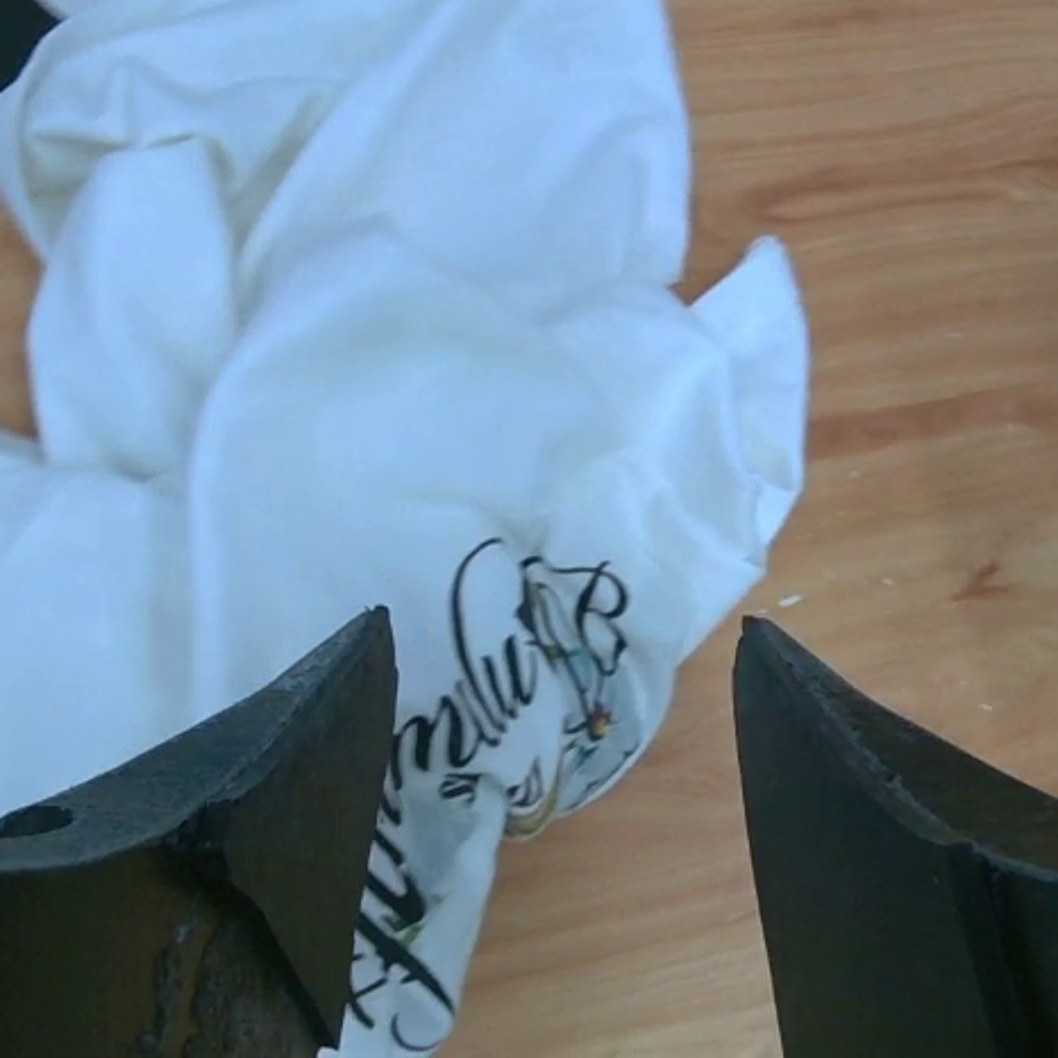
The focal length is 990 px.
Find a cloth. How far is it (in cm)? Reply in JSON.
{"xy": [391, 398], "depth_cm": 25.0}
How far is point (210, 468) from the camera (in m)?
0.22
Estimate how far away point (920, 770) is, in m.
0.09
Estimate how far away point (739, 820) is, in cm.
31.5
